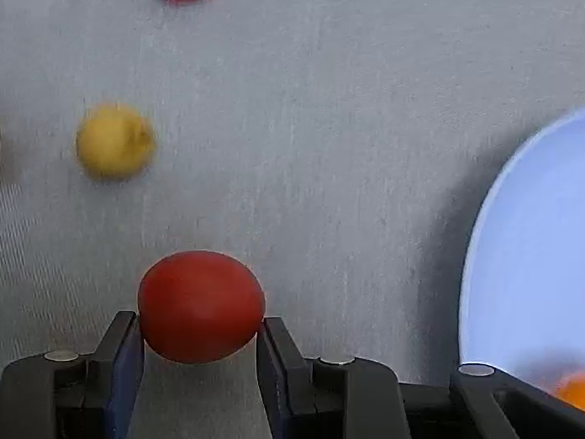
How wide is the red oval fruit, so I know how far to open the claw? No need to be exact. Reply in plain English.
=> Something like 3 cm.
